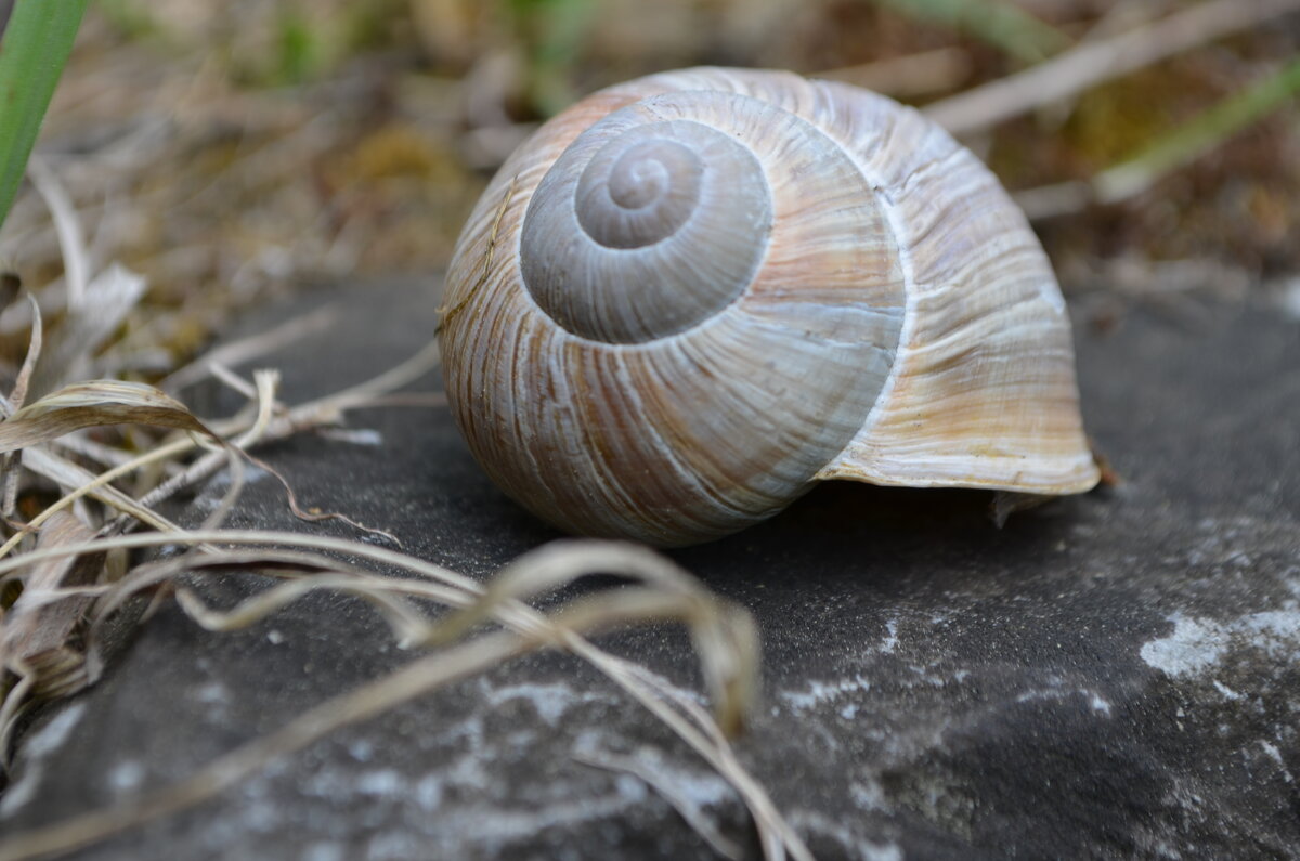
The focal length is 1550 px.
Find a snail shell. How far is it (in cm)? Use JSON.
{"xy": [754, 314], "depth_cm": 9.2}
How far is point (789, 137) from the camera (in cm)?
9.6
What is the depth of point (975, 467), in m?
0.099
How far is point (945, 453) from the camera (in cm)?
9.8
